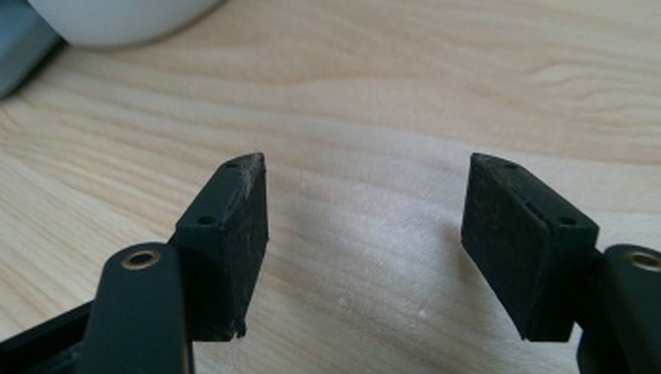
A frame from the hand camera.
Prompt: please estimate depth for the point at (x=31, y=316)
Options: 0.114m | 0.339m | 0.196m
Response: 0.114m

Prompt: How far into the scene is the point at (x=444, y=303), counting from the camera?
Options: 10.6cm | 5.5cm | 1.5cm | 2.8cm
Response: 10.6cm

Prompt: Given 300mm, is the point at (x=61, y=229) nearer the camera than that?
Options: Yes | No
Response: Yes

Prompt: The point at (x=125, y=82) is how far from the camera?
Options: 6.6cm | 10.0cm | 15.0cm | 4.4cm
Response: 15.0cm

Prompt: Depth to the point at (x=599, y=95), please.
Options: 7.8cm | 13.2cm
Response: 13.2cm

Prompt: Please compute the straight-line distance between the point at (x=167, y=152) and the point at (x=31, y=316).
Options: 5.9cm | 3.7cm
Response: 5.9cm

